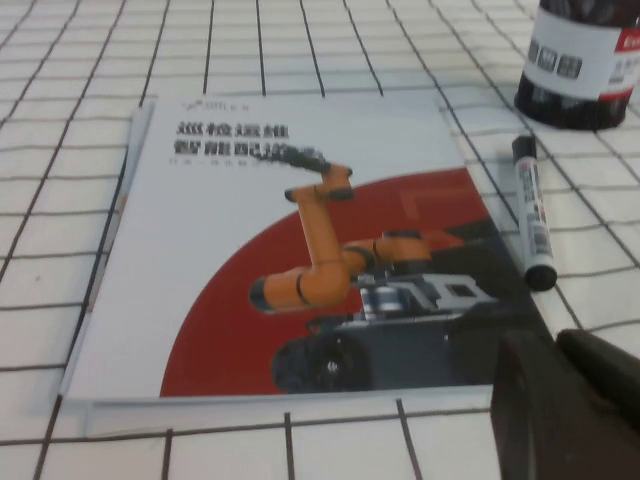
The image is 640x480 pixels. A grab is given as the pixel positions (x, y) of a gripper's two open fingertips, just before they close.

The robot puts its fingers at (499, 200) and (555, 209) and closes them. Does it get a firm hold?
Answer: Yes

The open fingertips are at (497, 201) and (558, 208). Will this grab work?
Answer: Yes

